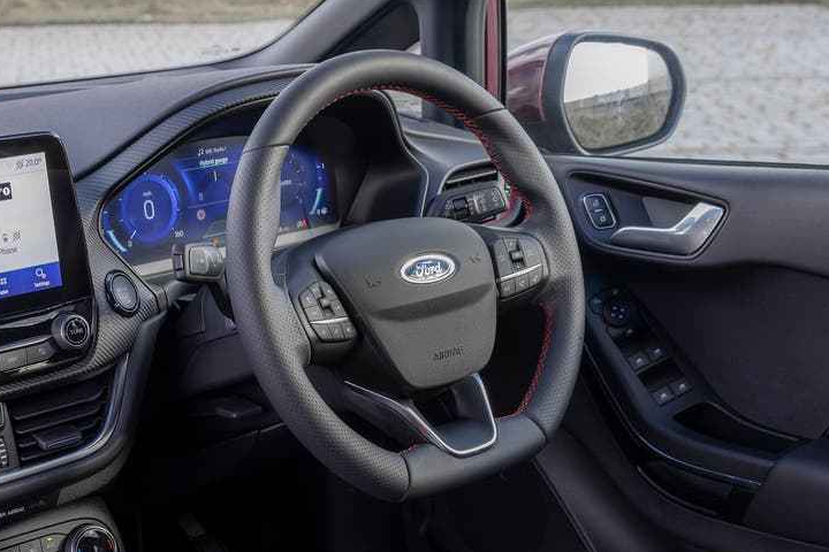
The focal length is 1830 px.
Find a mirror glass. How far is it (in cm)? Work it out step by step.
Pixel: (615, 93)
Edge pixels: (611, 39), (620, 146)
Size in pixels = √((620 − 611)² + (146 − 39)²) = 107 px
Real size ≈ 11.0 cm
Distance = focal length × real size / size in pixels = 1830 × 11.0 / 107 = 188.1 cm
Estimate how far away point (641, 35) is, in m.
1.854
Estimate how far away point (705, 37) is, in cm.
184.3
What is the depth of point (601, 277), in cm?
185.2
